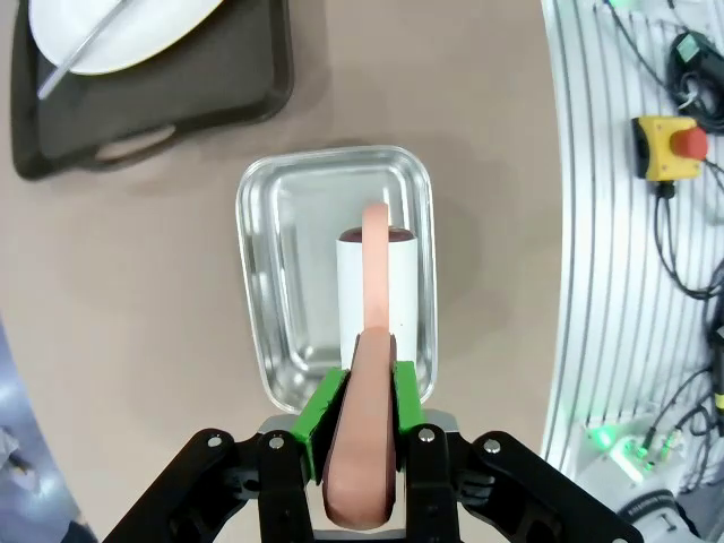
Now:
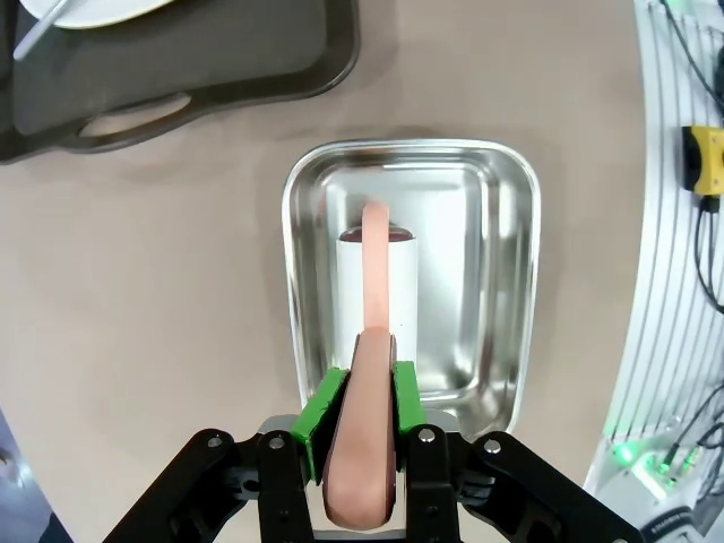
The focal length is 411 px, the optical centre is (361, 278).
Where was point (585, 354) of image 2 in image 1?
[517, 326]
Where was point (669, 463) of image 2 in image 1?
[647, 447]
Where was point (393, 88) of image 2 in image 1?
[327, 110]
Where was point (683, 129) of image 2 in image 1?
[633, 121]
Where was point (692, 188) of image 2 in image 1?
[644, 175]
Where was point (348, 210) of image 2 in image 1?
[297, 208]
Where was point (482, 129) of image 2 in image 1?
[401, 136]
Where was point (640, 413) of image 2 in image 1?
[614, 397]
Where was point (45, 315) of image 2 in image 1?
[66, 302]
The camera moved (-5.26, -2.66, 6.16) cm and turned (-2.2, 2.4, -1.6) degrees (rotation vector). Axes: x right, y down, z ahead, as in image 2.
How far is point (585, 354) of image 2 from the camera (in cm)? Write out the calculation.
Match in image 1: (517, 326)
Lens distortion: too large to triangulate
Depth ≈ 27.8 cm
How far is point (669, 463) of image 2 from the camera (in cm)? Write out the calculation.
Match in image 1: (647, 447)
Lens distortion: too large to triangulate
Depth ≈ 44.5 cm
